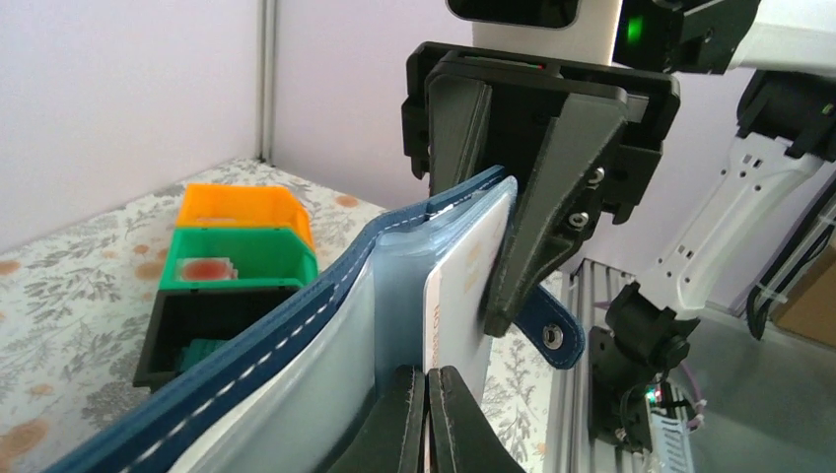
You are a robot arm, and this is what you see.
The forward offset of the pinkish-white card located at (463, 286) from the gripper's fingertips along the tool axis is 2.0 cm.
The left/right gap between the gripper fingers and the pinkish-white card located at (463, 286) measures 0.9 cm to the right.
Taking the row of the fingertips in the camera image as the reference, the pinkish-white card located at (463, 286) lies above it.
